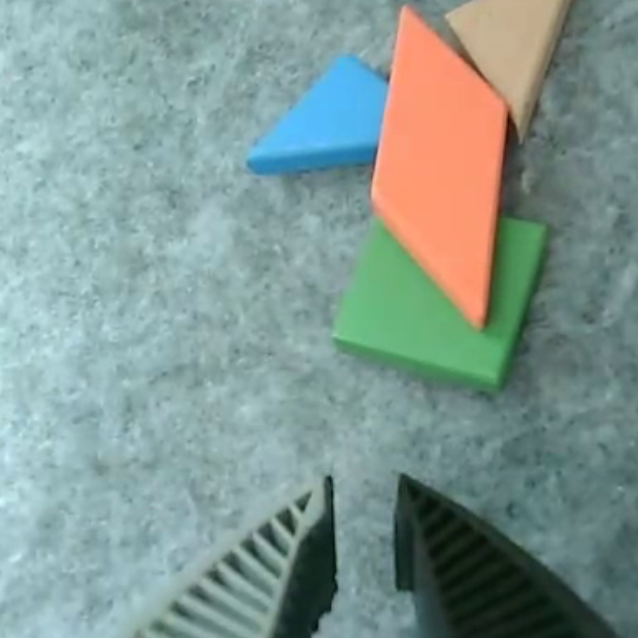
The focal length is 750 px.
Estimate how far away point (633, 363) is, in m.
0.141
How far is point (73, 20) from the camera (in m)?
0.175
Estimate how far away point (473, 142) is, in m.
0.149
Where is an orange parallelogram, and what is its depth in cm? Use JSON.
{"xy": [440, 160], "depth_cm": 14.8}
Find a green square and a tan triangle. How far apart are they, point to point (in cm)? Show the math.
Green square: pixel (419, 317), depth: about 14.4 cm
Tan triangle: pixel (518, 28), depth: about 15.1 cm
Offset in the image plane: about 6.2 cm
Depth offset = 15.1 - 14.4 = 0.7 cm
Total distance = sqrt(offset in the image plane^2 + depth offset^2) = sqrt(6.2^2 + 0.7^2) = 6.2 cm
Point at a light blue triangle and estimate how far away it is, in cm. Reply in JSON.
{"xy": [320, 127], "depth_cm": 15.2}
